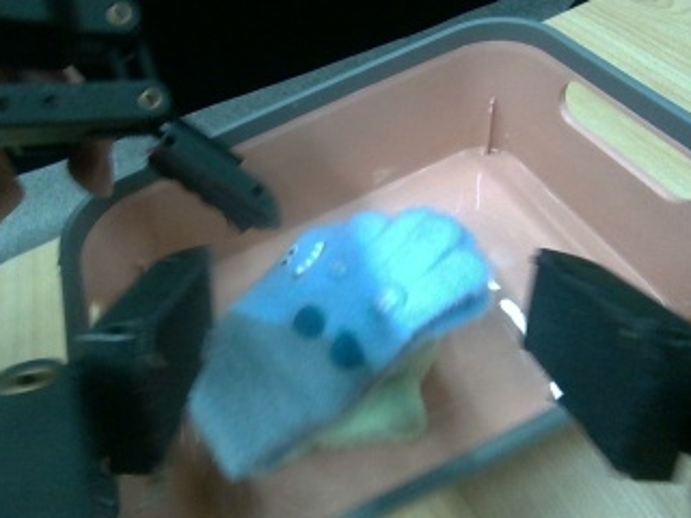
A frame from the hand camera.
Prompt: Now determine: point (186, 242) or the grey cuff near (271, 393), which is farther from the camera?
Options: the grey cuff near (271, 393) | point (186, 242)
Response: point (186, 242)

Prompt: How far is point (277, 480) from where the picture was taken?
Options: 45 cm | 22 cm
Response: 22 cm

Prompt: From this vantage point, how far off is point (400, 342)?
Options: 9 cm | 18 cm
Response: 18 cm

Prompt: What depth would a depth sensor at the camera report for point (342, 262)?
Options: 43 cm | 21 cm | 30 cm
Response: 21 cm

Prompt: dist the grey cuff near (271, 393) to point (247, 307)?
Options: 2 cm | 1 cm | 4 cm | 9 cm
Response: 4 cm

Prompt: How far back from the lens is point (182, 147)?
Options: 14 cm | 8 cm | 22 cm | 5 cm
Response: 14 cm

Prompt: How far from the camera would you say point (361, 333) is?
Options: 12 cm | 27 cm | 8 cm | 18 cm
Response: 18 cm

Prompt: Is distance camera to point (247, 307) smaller than 10 cm?
Options: No | Yes
Response: No

